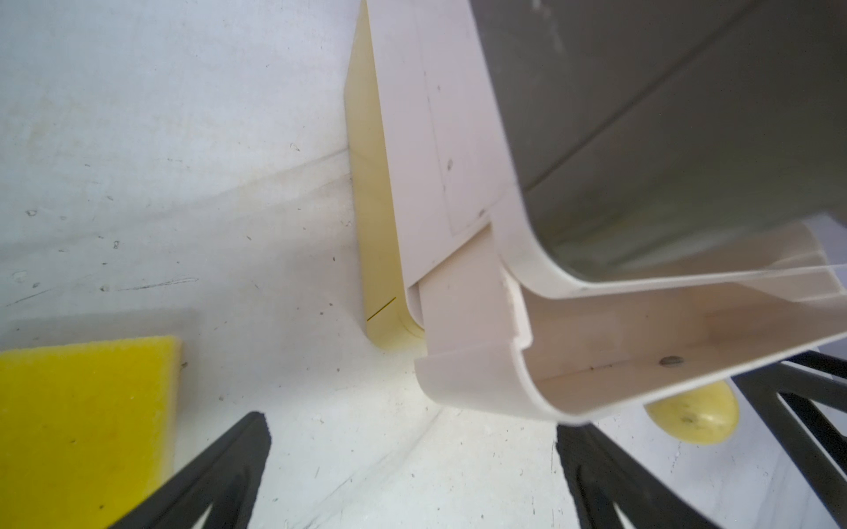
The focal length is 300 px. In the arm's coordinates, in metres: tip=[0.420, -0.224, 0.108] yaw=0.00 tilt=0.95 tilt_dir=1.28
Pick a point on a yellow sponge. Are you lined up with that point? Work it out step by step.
Yellow sponge: pixel (86, 397)
Where the gripper would land if lowered straight down: (359, 416)
Error right in the image ~ -0.114 m
Error up in the image ~ 0.009 m
Image right, in the arm's axes = (cos(yaw), sin(yaw)) = (cos(0.00), sin(0.00)) = (1.000, 0.000)
Image up, in the arm's axes = (-sin(yaw), cos(yaw)) = (0.000, 1.000)
Move = error right * image right + error up * image up = -0.114 * (1.000, 0.000) + 0.009 * (0.000, 1.000) = (-0.114, 0.009) m
New position = tip + move = (0.420, -0.224) + (-0.114, 0.009) = (0.306, -0.215) m
Length of the move = sqrt((-0.114)**2 + 0.009**2) = 0.114 m
Lined up (within 0.02 m)? 0.114 >= 0.02, so no
